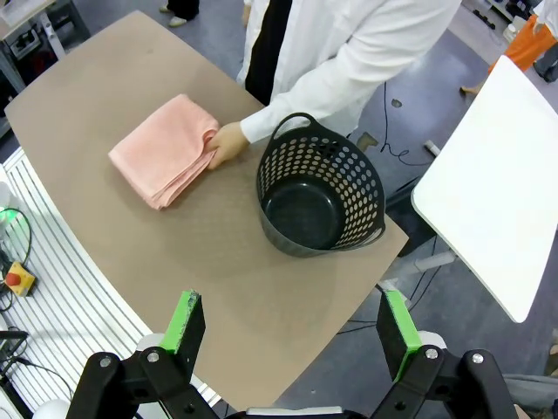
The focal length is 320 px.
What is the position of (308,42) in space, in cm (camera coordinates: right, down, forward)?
(5.7, -35.7, 57.9)

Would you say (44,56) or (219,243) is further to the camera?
(44,56)

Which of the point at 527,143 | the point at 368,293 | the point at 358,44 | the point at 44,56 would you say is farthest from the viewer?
the point at 44,56

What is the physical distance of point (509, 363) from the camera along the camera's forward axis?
5.427ft

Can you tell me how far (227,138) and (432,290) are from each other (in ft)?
5.289

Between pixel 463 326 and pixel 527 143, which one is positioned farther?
pixel 463 326

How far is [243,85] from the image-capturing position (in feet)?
2.834

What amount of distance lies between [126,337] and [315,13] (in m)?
0.885

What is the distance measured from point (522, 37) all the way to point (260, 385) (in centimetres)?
261.6

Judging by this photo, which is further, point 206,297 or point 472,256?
point 472,256

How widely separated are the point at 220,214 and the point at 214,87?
1.225 ft

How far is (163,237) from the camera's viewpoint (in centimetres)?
68.7

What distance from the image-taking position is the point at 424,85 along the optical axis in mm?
2176

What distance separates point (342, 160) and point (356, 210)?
11.6cm

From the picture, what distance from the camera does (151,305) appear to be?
0.640 meters

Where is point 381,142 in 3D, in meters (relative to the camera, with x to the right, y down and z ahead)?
(0.661, -0.478, 1.950)

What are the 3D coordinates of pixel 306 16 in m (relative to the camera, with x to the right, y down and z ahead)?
(0.051, -0.387, 0.524)

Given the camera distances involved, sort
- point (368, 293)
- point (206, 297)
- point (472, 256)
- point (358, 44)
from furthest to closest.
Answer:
point (472, 256), point (368, 293), point (206, 297), point (358, 44)

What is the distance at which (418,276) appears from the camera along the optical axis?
1739mm

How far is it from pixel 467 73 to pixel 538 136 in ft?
5.693

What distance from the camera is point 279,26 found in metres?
0.602

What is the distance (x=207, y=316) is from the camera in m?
0.652

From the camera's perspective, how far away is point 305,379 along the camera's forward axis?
4.950 ft
